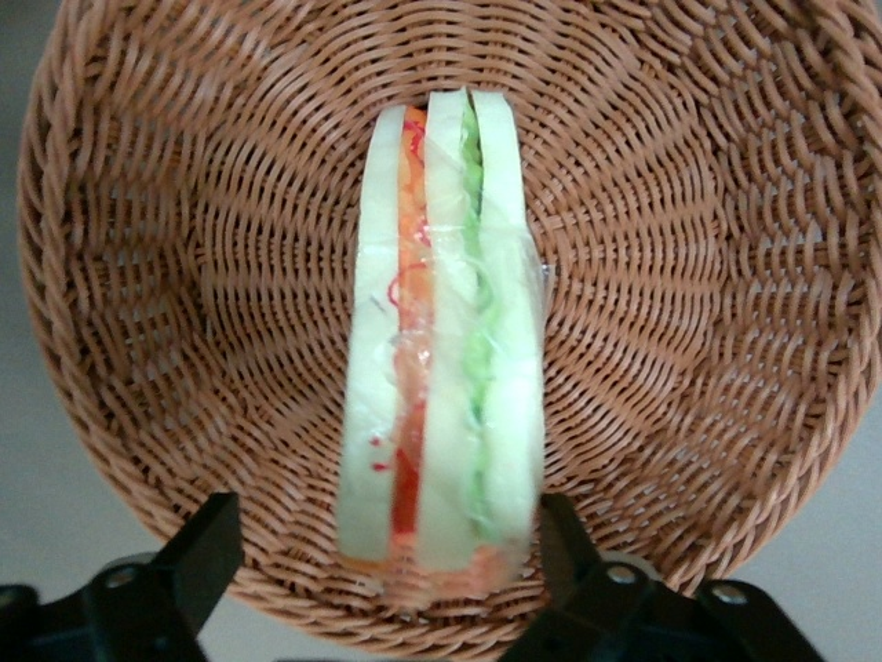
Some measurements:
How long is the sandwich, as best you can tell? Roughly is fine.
roughly 167 mm
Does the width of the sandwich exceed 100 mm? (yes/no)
no
